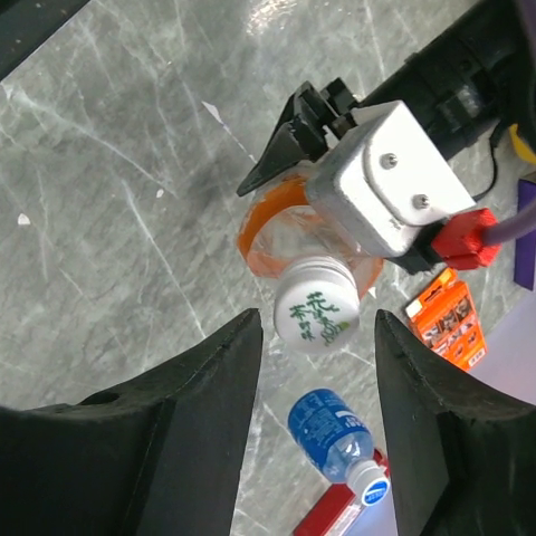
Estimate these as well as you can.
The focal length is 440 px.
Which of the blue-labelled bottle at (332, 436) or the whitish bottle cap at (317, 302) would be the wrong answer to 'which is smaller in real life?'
The blue-labelled bottle
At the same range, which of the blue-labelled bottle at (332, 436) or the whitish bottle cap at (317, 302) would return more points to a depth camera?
The blue-labelled bottle
